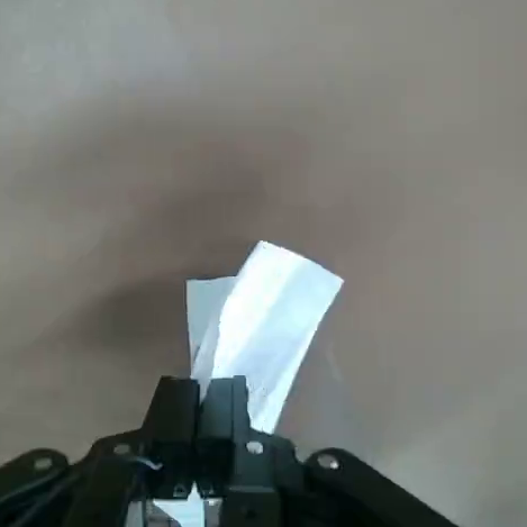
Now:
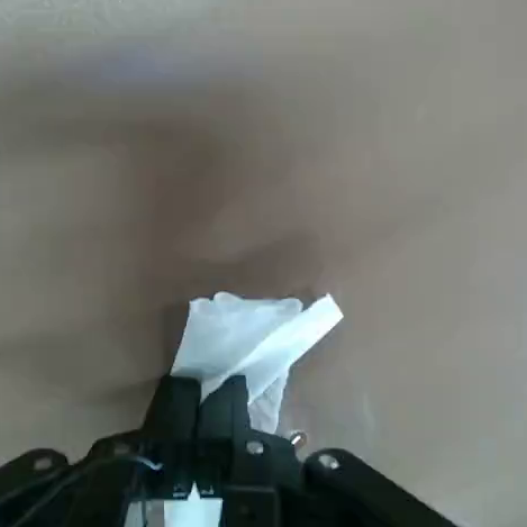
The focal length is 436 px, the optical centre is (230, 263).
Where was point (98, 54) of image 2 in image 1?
[109, 116]
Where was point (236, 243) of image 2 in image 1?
[213, 234]
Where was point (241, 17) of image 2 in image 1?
[199, 84]
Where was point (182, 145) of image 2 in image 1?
[168, 169]
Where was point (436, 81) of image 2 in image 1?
[340, 111]
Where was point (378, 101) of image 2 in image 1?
[300, 128]
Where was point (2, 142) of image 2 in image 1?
[51, 176]
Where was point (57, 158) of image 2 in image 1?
[87, 184]
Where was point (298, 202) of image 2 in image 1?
[253, 202]
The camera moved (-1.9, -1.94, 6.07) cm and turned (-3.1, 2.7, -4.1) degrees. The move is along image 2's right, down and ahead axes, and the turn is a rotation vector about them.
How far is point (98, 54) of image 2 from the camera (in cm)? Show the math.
In image 1: (109, 116)
Lens distortion: small
With the camera's turn undone = (109, 116) rotated by (3.1, -2.7, 4.1) degrees = (96, 78)
Shift in y = 78 - 54 = 24 px
Pixels from centre = 78 - 263 = -185 px
Depth = (focal length * move down - pixels from centre * move ahead) / shift = (436 * (-1.94) - (-185) * 6.07) / 24 = (-845.84 - (-1122.95)) / 24 = 277.11 / 24 = 11.5 cm
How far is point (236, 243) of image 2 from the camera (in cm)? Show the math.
In image 1: (213, 234)
Lens distortion: small
With the camera's turn undone = (213, 234) rotated by (3.1, -2.7, 4.1) degrees = (195, 208)
Shift in x = 195 - 236 = -41 px
Pixels from centre = 195 - 230 = -35 px
Depth = (focal length * move right - pixels from centre * move ahead) / shift = (436 * (-1.9) - (-35) * 6.07) / (-41) = (-828.4 - (-212.45)) / (-41) = -615.95 / (-41) = 15.0 cm
